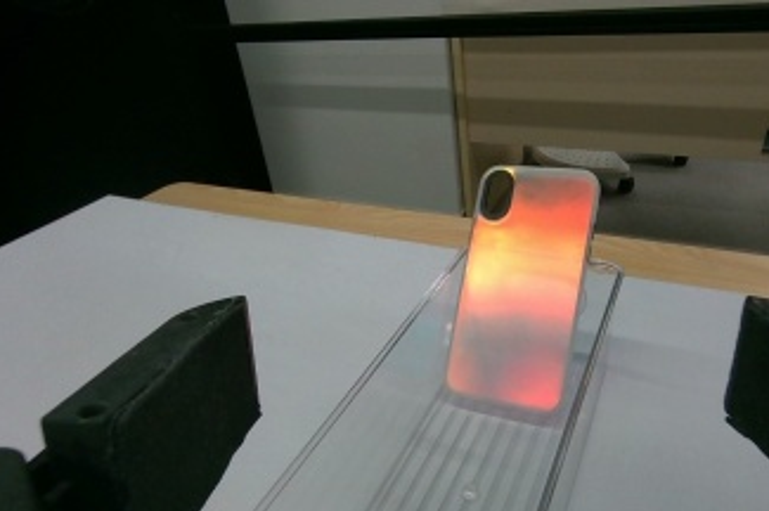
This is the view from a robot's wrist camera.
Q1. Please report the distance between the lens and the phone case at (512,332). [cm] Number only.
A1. 30.4

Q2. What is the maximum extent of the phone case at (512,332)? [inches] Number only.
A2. 5.6

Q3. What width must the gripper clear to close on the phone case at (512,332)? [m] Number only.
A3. 0.069

